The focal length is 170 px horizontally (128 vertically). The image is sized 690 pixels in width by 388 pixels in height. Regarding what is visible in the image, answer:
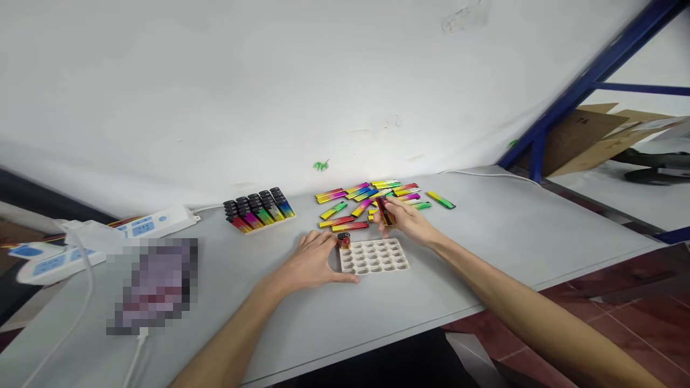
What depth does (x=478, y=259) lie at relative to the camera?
10.24 inches

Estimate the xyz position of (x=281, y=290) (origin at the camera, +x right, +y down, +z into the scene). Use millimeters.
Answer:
(-90, 170, 232)

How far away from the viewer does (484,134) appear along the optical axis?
0.477 meters

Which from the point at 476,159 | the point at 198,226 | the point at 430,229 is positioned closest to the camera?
the point at 430,229

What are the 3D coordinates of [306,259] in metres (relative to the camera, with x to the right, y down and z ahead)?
(-0.064, 0.132, 0.265)

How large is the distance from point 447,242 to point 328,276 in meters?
0.200

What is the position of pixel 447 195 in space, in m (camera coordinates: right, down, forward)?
(0.364, 0.007, 0.634)

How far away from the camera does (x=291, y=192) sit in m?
0.454

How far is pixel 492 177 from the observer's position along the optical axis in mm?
570

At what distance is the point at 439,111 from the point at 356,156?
221 millimetres

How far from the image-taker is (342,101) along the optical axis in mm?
336

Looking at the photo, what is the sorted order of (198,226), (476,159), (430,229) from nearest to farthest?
(430,229), (198,226), (476,159)

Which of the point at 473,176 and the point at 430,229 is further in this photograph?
the point at 473,176

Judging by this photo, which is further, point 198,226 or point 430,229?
point 198,226

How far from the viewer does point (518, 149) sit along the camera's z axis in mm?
562

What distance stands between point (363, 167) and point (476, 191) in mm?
431

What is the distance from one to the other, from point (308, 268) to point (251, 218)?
183mm

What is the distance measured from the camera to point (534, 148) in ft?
1.730

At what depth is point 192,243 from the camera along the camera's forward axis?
0.336 m

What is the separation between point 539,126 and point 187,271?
0.994m

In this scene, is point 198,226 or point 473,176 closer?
point 198,226

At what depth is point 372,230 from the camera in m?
0.377

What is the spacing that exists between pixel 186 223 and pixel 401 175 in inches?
22.89
